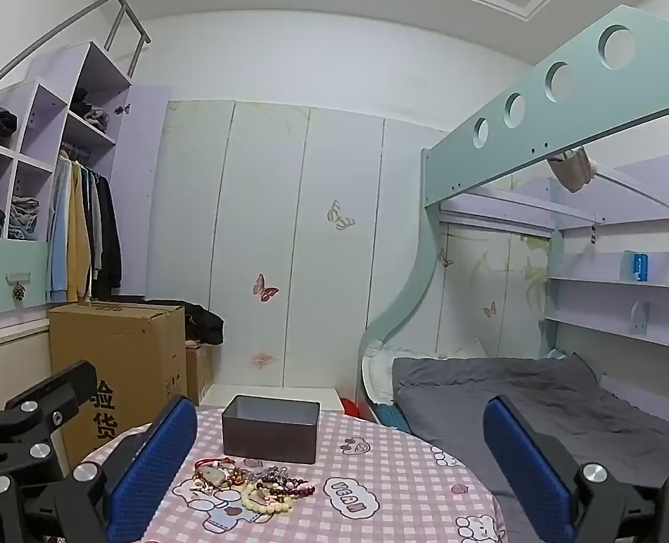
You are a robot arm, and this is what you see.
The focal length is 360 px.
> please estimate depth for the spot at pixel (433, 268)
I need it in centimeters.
Roughly 177cm
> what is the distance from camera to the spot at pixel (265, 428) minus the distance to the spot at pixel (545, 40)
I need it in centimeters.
Roughly -116cm
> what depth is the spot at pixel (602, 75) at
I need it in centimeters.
Roughly 54cm
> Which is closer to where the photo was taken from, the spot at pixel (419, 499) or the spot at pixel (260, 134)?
The spot at pixel (419, 499)
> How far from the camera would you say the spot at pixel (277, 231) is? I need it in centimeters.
Roughly 171cm
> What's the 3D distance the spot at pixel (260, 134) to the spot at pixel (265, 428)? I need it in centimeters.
Roughly 157cm
